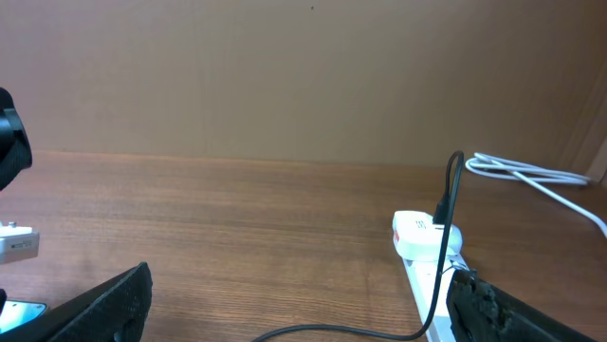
**If you want to line up with the phone at <20, 312>, is it a left or a right move?**
To bring the tool in line with the phone at <20, 312>, nudge it left.

**If you want to line up with the white adapter at <20, 238>, is it a left or a right move?**
To bring the tool in line with the white adapter at <20, 238>, nudge it left.

**How far ahead of your fingertips is the phone at <20, 312>, counting only the way the gripper faces? A rough figure will do.**
Along the gripper's pointing direction, the phone at <20, 312> lies ahead of the fingertips by 136 mm.

**How far must you still advance to be level with the white adapter at <20, 238>? A rough figure will do.**
For the fingertips to be even with the white adapter at <20, 238>, the arm must advance 152 mm.

